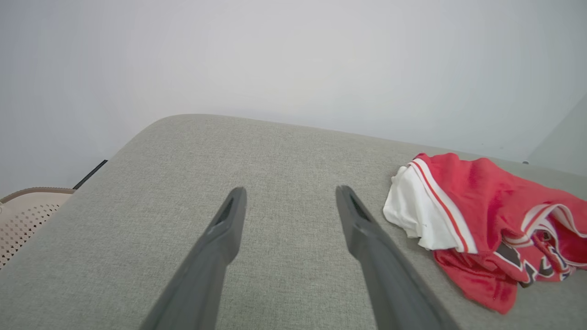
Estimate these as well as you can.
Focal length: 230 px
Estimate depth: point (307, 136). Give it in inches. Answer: 16.9 inches
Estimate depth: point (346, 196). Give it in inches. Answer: 3.7 inches
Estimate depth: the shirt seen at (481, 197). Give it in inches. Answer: 9.3 inches
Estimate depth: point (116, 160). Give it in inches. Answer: 13.5 inches
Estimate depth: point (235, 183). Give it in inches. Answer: 12.1 inches
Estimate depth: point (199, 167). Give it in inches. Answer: 13.0 inches
